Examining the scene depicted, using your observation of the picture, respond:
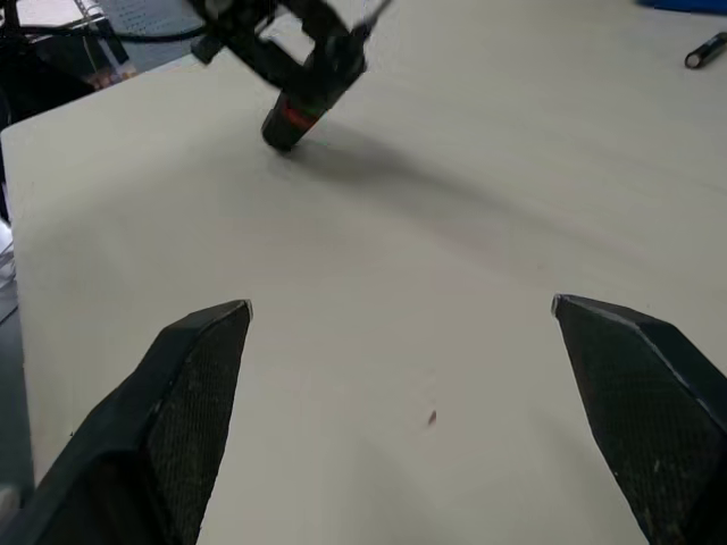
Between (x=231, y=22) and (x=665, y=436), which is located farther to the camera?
(x=231, y=22)

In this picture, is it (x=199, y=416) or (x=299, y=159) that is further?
(x=299, y=159)

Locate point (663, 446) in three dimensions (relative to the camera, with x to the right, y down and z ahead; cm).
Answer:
(4.5, 2.6, 6.6)

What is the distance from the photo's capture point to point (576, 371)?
9.3 centimetres

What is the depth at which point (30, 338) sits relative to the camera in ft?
0.934

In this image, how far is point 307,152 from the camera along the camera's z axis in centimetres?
36.5

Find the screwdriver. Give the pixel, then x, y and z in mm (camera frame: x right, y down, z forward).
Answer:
(301, 112), at (-41, -114, 321)

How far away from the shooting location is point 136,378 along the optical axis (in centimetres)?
6.5

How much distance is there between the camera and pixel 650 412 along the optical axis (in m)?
0.069

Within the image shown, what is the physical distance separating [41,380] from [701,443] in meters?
0.306

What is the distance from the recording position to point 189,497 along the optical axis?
0.067 m

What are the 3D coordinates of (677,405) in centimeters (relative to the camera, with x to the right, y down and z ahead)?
(4.5, 1.9, 6.3)

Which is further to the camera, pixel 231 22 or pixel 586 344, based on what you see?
pixel 231 22

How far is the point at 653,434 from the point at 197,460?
0.070 metres

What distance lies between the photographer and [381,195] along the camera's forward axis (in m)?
0.309

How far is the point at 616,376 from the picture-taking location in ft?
0.255

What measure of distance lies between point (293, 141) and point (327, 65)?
0.090 m

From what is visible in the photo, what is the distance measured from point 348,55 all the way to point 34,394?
27.0cm
